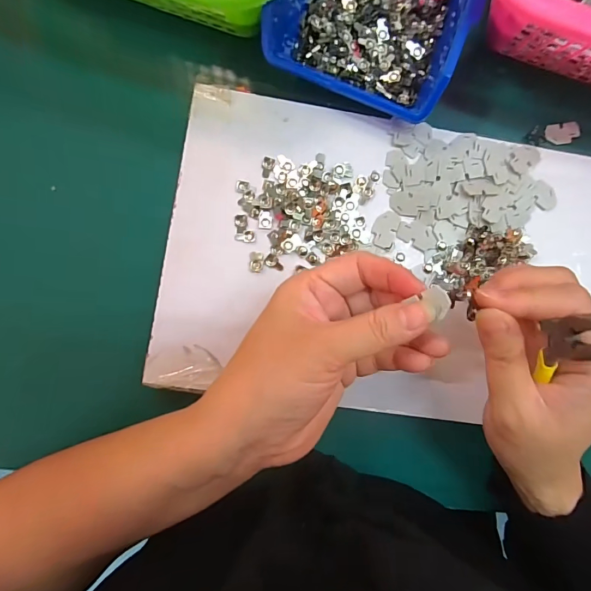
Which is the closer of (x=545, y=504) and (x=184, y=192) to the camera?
(x=545, y=504)

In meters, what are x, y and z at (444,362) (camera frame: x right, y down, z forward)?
(0.106, 0.047, 0.258)

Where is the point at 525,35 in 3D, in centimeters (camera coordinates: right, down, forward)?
(15.8, -17.9, 23.8)

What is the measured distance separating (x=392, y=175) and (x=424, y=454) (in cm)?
20.9

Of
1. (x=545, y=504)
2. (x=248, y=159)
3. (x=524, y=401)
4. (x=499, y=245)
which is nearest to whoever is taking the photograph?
(x=524, y=401)

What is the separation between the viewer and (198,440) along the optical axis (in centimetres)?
19.0

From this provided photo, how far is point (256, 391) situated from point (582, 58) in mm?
304

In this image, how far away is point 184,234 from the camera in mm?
276

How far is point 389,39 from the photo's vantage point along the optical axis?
0.267 meters

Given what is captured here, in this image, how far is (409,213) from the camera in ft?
0.859

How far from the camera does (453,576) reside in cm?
16.4

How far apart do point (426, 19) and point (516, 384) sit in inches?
10.27

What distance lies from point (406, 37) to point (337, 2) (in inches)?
2.18

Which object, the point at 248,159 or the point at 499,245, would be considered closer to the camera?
the point at 499,245

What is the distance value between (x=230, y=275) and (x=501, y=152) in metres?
0.211

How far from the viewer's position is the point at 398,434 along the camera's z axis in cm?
29.1

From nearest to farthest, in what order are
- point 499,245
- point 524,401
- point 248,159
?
point 524,401
point 499,245
point 248,159

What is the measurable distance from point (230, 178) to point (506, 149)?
7.77 inches

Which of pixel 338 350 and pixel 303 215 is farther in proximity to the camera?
pixel 303 215

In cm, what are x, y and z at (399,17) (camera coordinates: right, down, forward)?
(7.7, -20.2, 26.6)

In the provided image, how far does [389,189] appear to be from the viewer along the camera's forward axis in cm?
26.6

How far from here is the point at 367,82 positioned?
0.269 m

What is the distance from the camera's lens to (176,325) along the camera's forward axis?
0.275m
